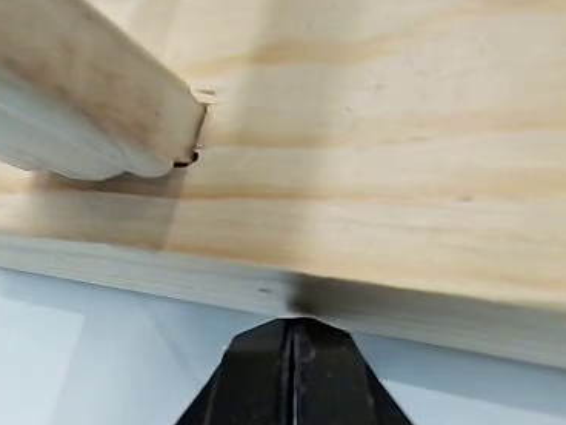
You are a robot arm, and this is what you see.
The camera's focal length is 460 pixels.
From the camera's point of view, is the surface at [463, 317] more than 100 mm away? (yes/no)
No
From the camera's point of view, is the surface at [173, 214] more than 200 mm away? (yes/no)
No
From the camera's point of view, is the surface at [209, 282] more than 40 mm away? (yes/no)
Yes
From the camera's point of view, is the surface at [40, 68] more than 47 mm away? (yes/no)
Yes
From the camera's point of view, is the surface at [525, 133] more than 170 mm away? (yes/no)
No
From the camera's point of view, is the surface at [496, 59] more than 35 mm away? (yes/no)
Yes
